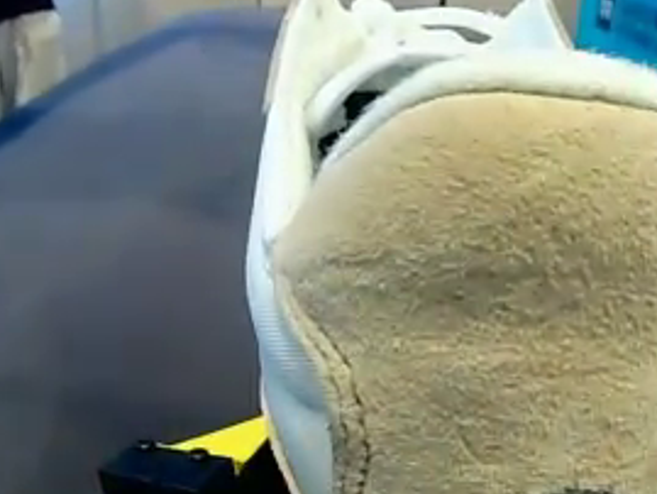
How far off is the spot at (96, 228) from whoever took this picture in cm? 25.6 cm.
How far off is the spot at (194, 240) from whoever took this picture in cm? 24.1 cm.
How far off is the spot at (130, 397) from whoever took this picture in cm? 16.4 cm.
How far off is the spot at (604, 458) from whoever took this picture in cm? 5.6 cm.
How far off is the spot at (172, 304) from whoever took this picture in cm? 20.3 cm.
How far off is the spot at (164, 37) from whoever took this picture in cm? 68.2 cm.
